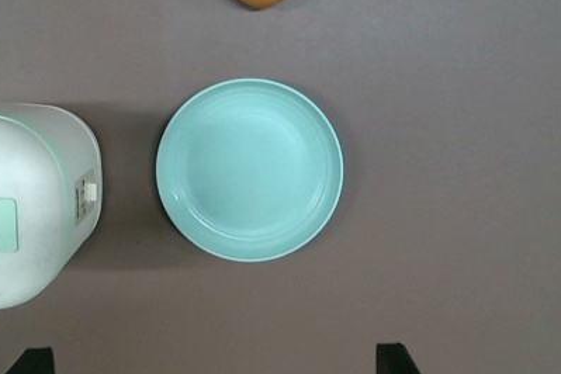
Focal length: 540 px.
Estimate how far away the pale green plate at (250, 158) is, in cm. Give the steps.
Actual size ≈ 19.9 cm
Edge pixels: (156, 170), (342, 170)
Size in the image = 342 - 156 = 186 px
Depth = focal length * actual size / size in the image = 540 * 19.9 / 186 = 57.8 cm
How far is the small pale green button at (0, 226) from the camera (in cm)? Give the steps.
Actual size ≈ 4.3 cm
Edge pixels: (0, 198), (0, 252)
Size in the image = 252 - 198 = 54 px
Depth = focal length * actual size / size in the image = 540 * 4.3 / 54 = 43.0 cm
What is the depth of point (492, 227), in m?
0.611
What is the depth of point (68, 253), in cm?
47.5
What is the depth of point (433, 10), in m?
0.573
